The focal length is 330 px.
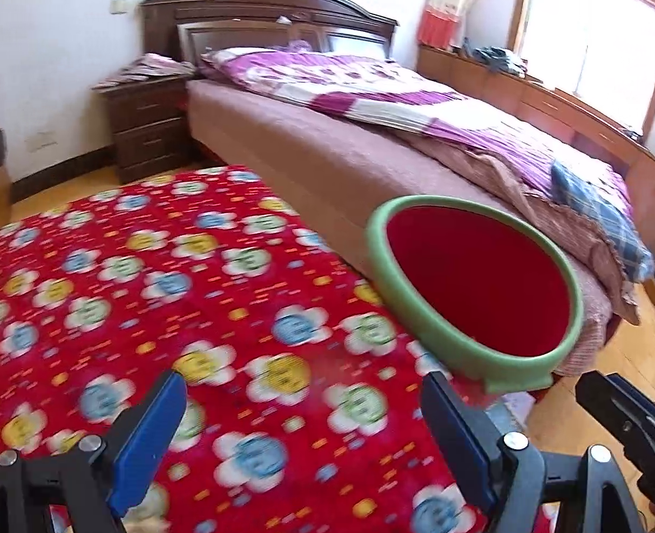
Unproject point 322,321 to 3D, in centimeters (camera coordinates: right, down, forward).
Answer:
(-0.4, 4.0, 24.1)

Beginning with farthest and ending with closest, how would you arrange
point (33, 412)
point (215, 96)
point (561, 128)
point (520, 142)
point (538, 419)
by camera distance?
point (561, 128) > point (215, 96) > point (520, 142) > point (538, 419) > point (33, 412)

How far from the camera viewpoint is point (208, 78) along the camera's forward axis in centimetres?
147.3

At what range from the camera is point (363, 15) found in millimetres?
2118

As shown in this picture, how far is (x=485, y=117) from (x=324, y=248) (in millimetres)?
1585

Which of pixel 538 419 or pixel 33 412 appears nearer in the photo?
pixel 33 412

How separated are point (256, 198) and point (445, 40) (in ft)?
10.96

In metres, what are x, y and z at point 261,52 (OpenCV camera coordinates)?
(-0.322, -1.126, 1.453)

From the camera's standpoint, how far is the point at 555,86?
7.454ft

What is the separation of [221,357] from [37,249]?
0.857 ft

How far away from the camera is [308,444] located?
172mm

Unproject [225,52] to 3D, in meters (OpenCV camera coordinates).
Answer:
(-0.489, -1.087, 1.362)

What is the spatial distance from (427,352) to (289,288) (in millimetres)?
119

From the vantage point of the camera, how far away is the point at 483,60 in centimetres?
237.0

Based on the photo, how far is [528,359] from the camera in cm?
22.5

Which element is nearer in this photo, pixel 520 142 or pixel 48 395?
pixel 48 395

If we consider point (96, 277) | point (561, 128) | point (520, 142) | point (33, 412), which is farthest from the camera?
point (561, 128)

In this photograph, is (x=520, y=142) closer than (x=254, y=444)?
No

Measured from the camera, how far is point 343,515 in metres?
0.14

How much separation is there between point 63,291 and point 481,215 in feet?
1.55

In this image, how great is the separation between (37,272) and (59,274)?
0.03 m

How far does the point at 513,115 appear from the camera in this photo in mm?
2387

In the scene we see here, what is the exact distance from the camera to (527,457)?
2.41 inches
